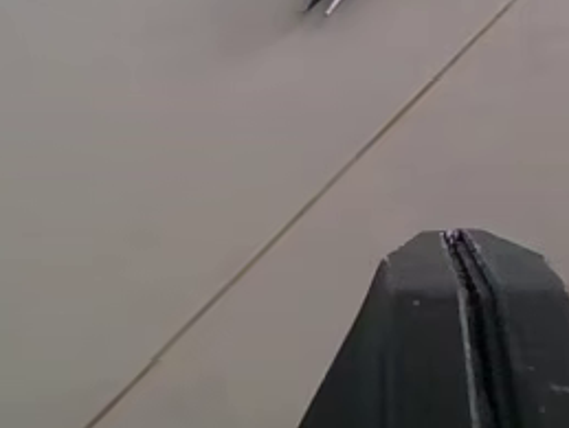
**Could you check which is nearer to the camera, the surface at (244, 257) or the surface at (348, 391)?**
surface at (348, 391)

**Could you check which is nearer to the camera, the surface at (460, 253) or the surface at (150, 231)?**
surface at (460, 253)

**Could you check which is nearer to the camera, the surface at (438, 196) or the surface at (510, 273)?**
surface at (510, 273)

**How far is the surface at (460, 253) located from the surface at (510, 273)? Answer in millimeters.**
7

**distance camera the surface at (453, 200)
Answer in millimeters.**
282

